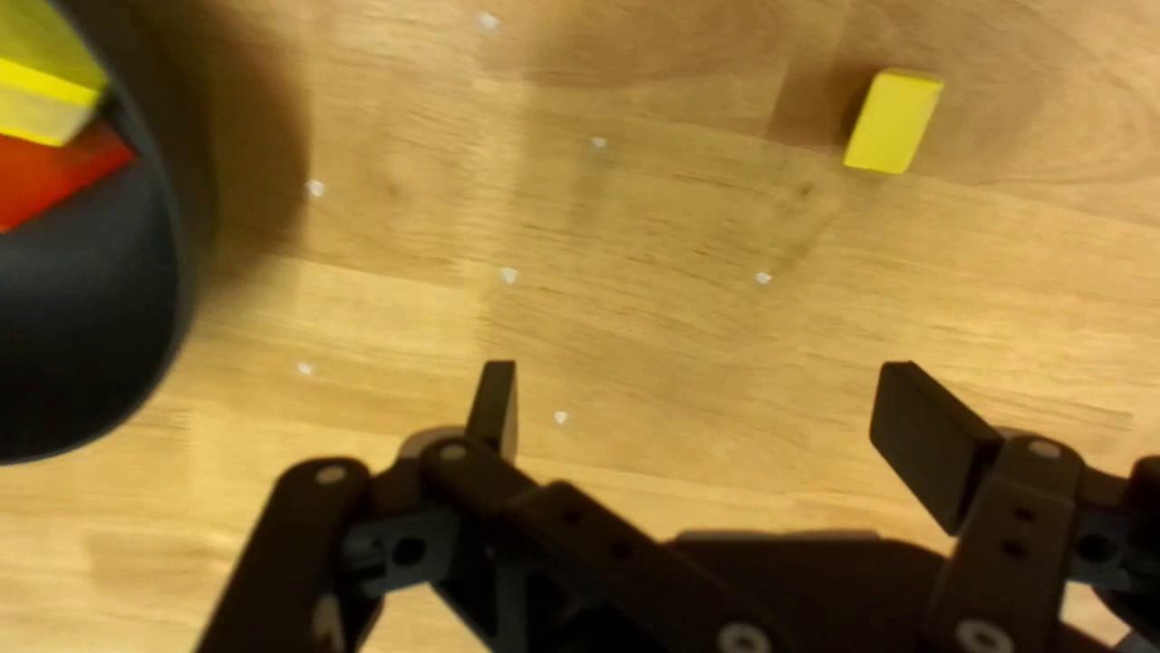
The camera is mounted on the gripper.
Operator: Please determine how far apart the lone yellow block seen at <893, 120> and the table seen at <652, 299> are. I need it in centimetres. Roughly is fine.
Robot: My estimate is 10 cm.
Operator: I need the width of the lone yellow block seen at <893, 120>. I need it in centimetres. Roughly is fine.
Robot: 2 cm
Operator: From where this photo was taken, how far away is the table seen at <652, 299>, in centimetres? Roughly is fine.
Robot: Roughly 25 cm.
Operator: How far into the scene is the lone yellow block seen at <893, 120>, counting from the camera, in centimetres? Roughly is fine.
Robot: Around 20 cm.
